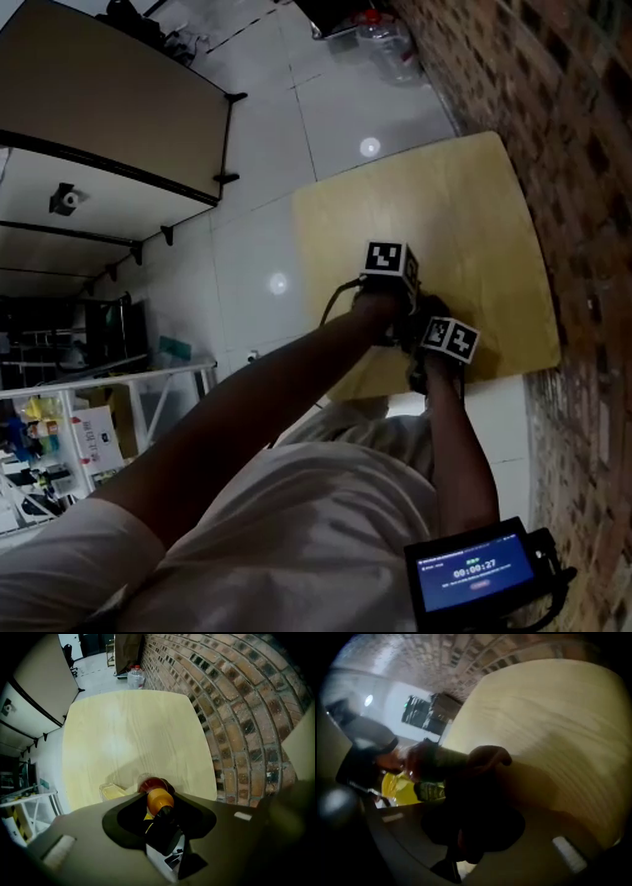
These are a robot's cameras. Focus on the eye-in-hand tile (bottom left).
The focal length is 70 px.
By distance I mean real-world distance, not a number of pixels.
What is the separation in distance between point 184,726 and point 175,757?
0.488 ft

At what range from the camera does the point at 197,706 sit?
320mm

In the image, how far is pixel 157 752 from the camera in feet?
0.811

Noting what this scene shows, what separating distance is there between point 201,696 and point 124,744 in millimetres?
420

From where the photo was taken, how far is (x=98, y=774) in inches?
7.22

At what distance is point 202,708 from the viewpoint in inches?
11.71

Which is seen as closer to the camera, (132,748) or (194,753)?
(132,748)

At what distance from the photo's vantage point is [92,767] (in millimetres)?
180

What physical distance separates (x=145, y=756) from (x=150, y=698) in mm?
262

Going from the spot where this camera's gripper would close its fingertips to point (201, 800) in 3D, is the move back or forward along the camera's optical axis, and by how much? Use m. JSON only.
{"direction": "back", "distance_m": 0.044}

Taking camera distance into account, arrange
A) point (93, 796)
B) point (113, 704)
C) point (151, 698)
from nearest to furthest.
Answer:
1. point (93, 796)
2. point (113, 704)
3. point (151, 698)

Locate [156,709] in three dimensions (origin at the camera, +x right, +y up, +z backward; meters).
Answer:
(-0.009, 0.195, -0.272)

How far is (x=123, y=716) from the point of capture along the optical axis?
0.230 meters

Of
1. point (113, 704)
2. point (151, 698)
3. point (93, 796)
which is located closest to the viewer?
point (93, 796)

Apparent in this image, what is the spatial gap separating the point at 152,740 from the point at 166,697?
24.9cm

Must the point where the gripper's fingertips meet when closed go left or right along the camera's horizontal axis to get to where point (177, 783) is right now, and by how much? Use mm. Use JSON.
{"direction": "right", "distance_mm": 60}

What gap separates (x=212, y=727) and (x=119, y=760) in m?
0.406

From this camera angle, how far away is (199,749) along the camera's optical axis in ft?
1.006

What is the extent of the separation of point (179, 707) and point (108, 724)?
321mm

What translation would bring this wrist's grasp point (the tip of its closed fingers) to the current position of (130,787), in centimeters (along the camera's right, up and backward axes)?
(-9.3, -3.7, -9.6)

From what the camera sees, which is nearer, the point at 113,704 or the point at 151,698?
the point at 113,704

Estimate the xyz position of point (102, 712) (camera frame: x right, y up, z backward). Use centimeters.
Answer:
(-20.6, 16.9, -20.9)

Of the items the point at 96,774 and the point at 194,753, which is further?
the point at 194,753

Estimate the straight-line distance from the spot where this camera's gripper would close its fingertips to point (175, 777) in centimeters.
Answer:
15.5

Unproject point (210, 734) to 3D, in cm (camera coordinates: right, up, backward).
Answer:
(25.2, 11.4, -30.4)

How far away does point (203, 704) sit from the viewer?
0.284m

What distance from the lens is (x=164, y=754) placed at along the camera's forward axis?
255mm
